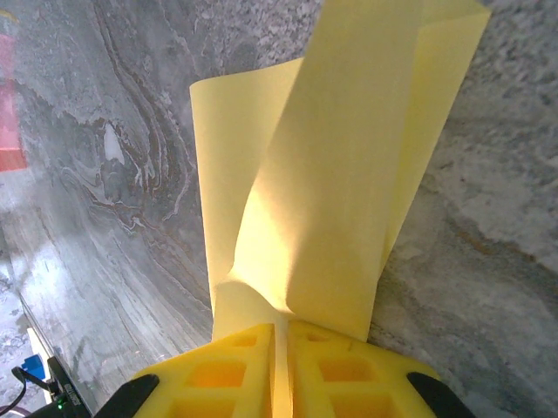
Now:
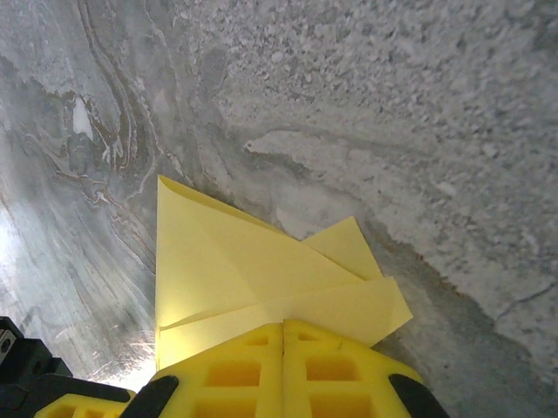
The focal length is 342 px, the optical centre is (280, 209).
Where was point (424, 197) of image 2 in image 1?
[528, 179]
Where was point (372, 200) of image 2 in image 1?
[454, 191]
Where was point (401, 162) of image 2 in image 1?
[490, 138]
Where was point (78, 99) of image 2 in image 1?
[107, 125]
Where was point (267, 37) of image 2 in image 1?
[301, 18]
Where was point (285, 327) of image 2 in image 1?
moved
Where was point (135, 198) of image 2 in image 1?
[171, 220]
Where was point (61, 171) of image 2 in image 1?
[97, 200]
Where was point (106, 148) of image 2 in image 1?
[138, 171]
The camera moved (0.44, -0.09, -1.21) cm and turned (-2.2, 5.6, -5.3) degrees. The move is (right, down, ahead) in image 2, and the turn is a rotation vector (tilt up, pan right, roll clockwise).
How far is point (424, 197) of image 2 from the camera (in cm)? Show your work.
Same point in image 1: (528, 179)
Lens distortion: small
Without the rotation = (528, 179) rotated by (2.2, -5.6, 5.3) degrees = (483, 188)
Shift in x = 483 - 424 = 59 px
Pixels from centre = 483 - 280 = 203 px
Depth = (focal length · move right - pixels from centre · move ahead) / shift = (342 · 0.44 - 203 · (-1.21)) / 59 = (150.48 - (-245.63)) / 59 = 396.11 / 59 = 6.7 cm
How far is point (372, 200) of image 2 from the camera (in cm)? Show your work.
Same point in image 1: (454, 191)
Lens distortion: small
Without the rotation = (454, 191) rotated by (2.2, -5.6, 5.3) degrees = (416, 193)
Shift in x = 416 - 372 = 44 px
Pixels from centre = 416 - 280 = 136 px
Depth = (focal length · move right - pixels from centre · move ahead) / shift = (342 · 0.44 - 136 · (-1.21)) / 44 = (150.48 - (-164.56)) / 44 = 315.04 / 44 = 7.2 cm
